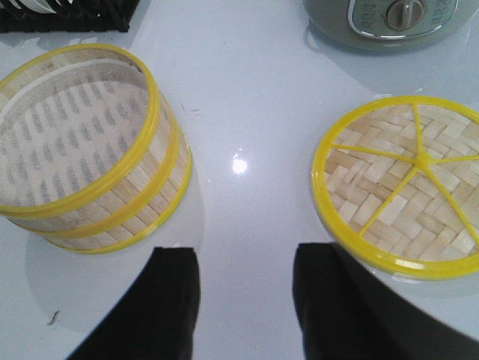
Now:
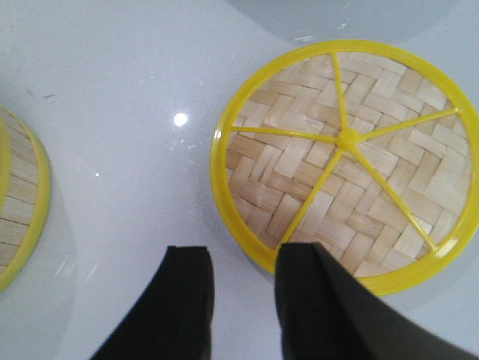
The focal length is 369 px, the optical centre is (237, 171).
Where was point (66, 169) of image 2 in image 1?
[203, 160]
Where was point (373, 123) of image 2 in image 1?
[442, 154]
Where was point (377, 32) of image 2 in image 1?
[449, 95]
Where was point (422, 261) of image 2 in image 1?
[471, 258]
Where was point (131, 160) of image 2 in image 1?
[250, 160]
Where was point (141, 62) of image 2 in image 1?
[265, 95]
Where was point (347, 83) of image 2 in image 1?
[424, 125]
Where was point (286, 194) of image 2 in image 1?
[371, 194]
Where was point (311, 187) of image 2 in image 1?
[391, 191]
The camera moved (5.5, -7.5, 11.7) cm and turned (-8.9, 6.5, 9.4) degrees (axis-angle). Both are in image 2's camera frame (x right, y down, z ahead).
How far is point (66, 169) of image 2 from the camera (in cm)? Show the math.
Same point in image 1: (203, 160)
Lens distortion: small
With the camera's turn undone = (203, 160) rotated by (8.9, -6.5, -9.4) degrees = (153, 111)
Disparity in x = 153 - 66 = 87 px
Pixels from centre = 153 - 237 = -84 px
Depth = (focal length * move right - pixels from centre * move ahead) / disparity = (369 * 5.5 - (-84) * 11.7) / 87 = (2029.5 - (-982.8)) / 87 = 3012.3 / 87 = 34.6 cm
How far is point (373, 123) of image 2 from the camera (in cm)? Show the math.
Same point in image 1: (442, 154)
Lens distortion: small
With the camera's turn undone = (442, 154) rotated by (8.9, -6.5, -9.4) degrees = (385, 69)
Disparity in y = 69 - 123 = -54 px
Pixels from centre = 69 - 171 = -102 px
Depth = (focal length * move down - pixels from centre * move ahead) / disparity = (369 * (-7.5) - (-102) * 11.7) / (-54) = (-2767.5 - (-1193.4)) / (-54) = -1574.1 / (-54) = 29.1 cm
